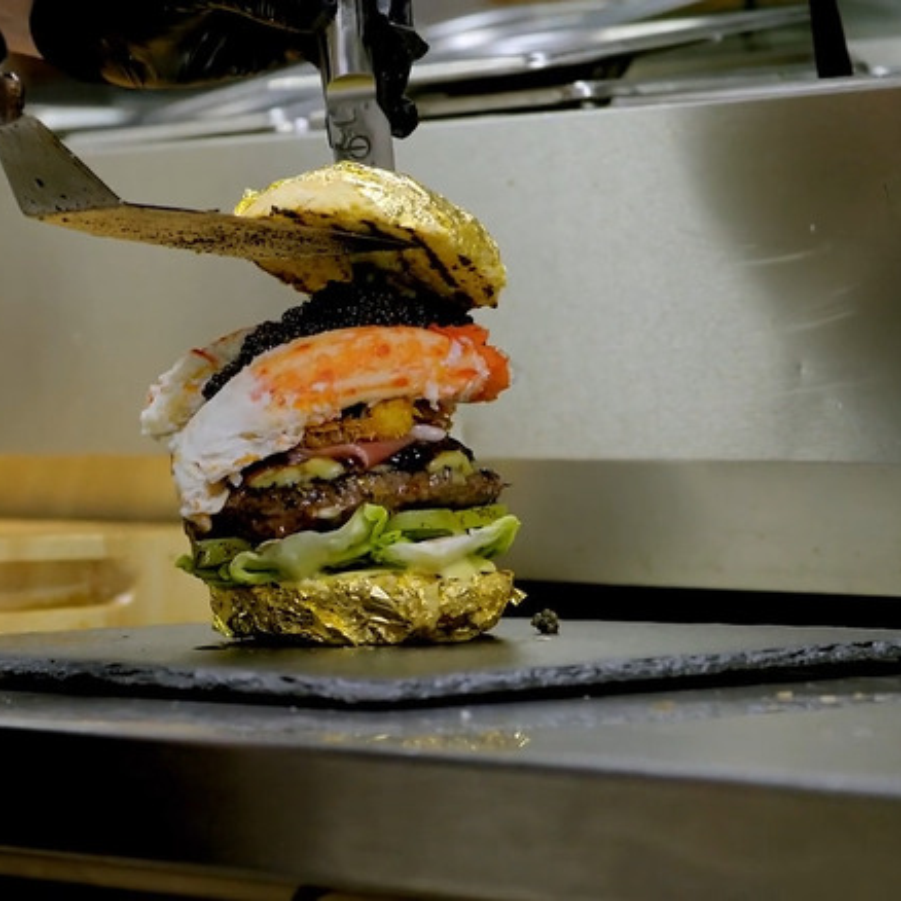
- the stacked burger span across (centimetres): 13
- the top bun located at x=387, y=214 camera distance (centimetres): 107
